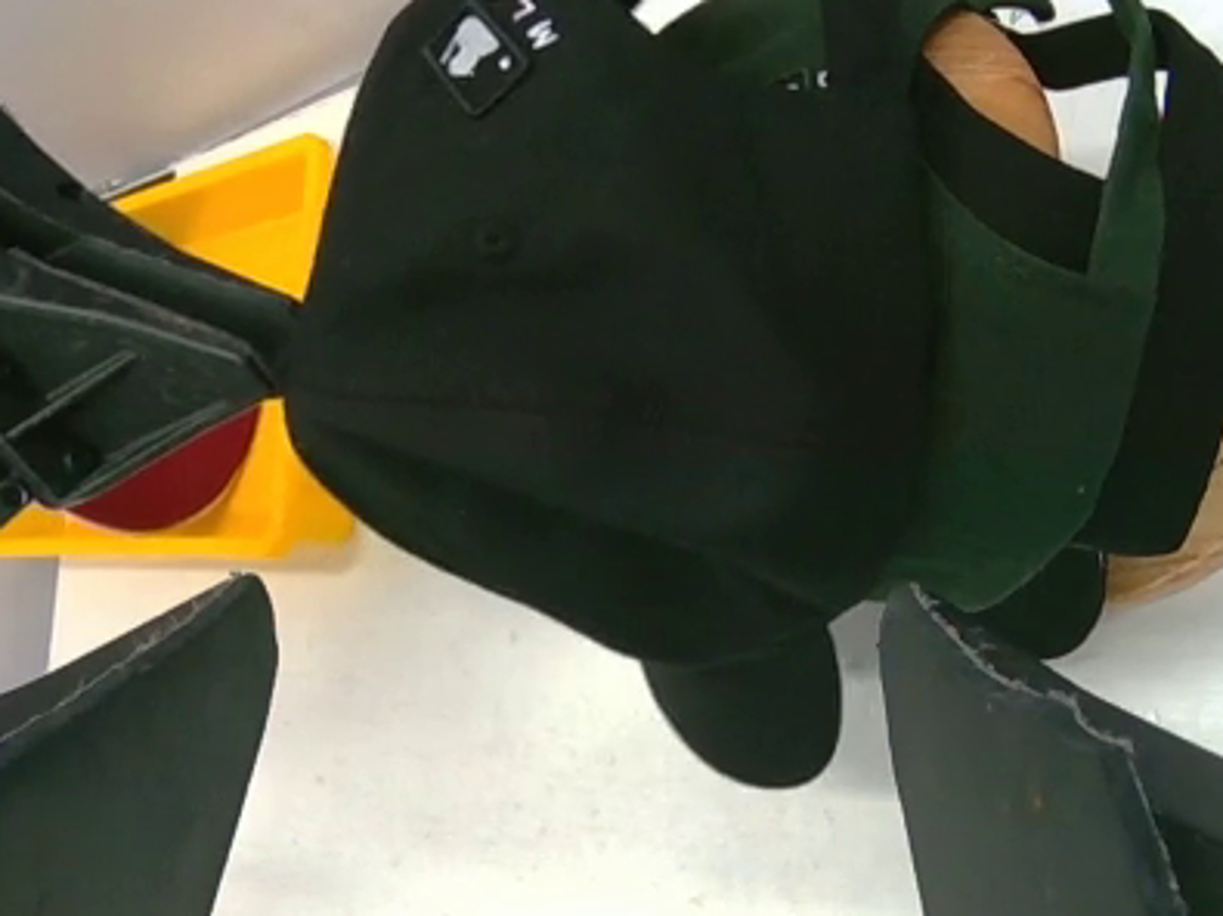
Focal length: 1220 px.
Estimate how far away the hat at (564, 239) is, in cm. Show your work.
True size ~ 13.3 cm
Endpoints: (335, 174), (927, 343)
Apparent size = sqrt((927 - 335)**2 + (343 - 174)**2) = 616 px
Distance from the camera = focal length * true size / apparent size = 1220 * 13.3 / 616 = 26.3 cm
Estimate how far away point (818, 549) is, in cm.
26.9
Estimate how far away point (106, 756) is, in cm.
10.1
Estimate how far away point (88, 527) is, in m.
0.820
